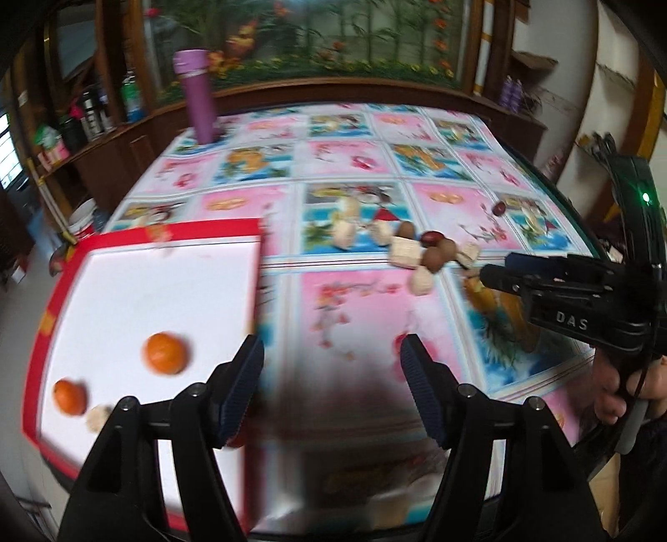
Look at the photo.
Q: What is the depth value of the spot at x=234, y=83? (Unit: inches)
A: 37.6 inches
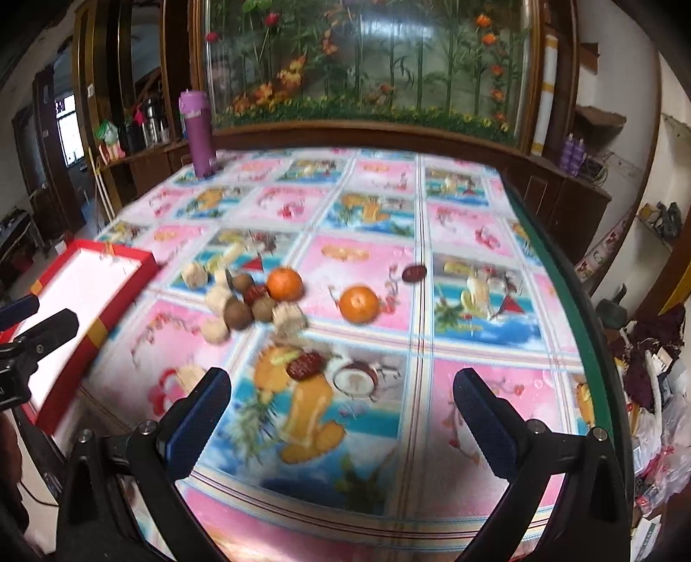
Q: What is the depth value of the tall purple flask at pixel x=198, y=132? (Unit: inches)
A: 18.0 inches
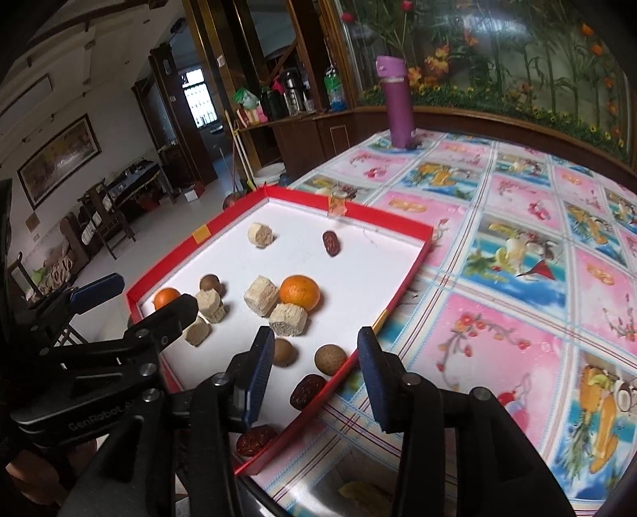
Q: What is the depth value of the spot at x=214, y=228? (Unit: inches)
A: 12.5 inches
